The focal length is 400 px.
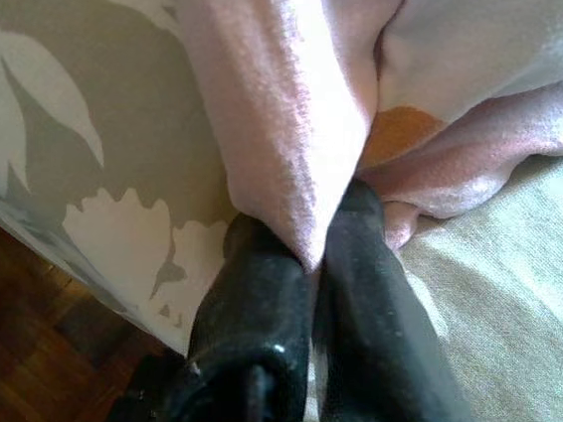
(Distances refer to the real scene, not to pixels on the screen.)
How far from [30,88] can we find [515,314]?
5.28 inches

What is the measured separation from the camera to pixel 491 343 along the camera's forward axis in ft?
0.313

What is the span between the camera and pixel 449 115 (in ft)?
0.263

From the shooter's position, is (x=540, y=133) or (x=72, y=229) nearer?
(x=540, y=133)

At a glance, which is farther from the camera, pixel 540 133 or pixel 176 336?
pixel 176 336

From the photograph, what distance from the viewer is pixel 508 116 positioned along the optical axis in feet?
0.289

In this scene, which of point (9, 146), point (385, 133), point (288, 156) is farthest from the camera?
point (9, 146)

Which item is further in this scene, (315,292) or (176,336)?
(176,336)

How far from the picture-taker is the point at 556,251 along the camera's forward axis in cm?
10.3

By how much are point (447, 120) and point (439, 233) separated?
1.34 inches

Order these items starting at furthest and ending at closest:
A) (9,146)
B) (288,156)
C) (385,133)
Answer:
(9,146)
(385,133)
(288,156)

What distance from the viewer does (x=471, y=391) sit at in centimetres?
8.8

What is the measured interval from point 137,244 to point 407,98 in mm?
76

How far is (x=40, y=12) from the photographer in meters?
0.093

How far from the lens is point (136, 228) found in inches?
4.14

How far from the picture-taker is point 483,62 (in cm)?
7.1

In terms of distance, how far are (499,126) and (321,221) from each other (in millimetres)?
53

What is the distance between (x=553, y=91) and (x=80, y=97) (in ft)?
0.353

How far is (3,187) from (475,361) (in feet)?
0.450

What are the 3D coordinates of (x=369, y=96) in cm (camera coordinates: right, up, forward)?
(1.7, 2.2, 7.7)

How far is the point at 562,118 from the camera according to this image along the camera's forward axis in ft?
0.294

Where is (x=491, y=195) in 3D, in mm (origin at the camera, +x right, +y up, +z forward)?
(53, 4, 101)

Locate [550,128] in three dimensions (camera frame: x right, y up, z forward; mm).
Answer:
(62, 19, 91)
